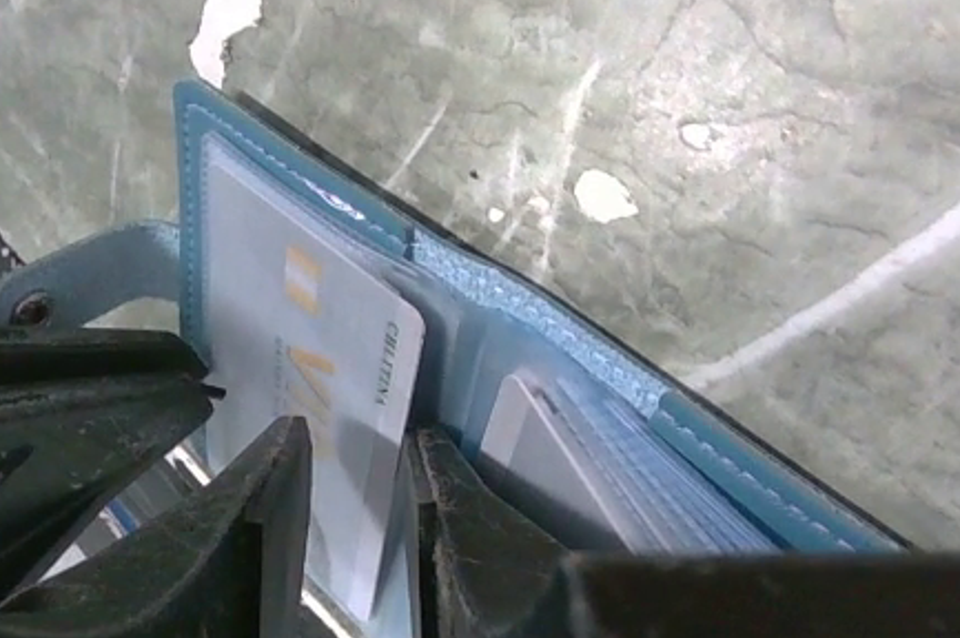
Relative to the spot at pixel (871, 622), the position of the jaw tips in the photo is higher.
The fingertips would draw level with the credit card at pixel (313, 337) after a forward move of 1.4cm.
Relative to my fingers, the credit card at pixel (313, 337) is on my left.
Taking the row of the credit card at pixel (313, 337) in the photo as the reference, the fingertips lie below it.
